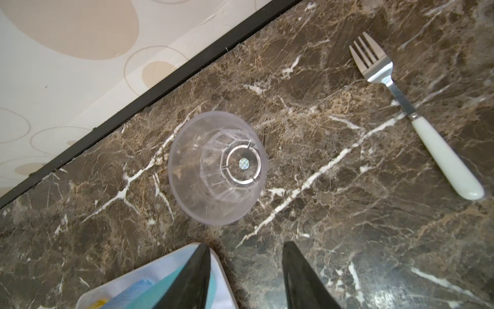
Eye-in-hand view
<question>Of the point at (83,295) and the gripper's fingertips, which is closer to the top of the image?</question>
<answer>The gripper's fingertips</answer>
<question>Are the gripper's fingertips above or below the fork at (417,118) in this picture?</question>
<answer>Below</answer>
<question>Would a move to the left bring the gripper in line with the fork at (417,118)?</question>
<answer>No</answer>
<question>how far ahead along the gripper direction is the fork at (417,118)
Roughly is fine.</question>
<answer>Around 4 in</answer>
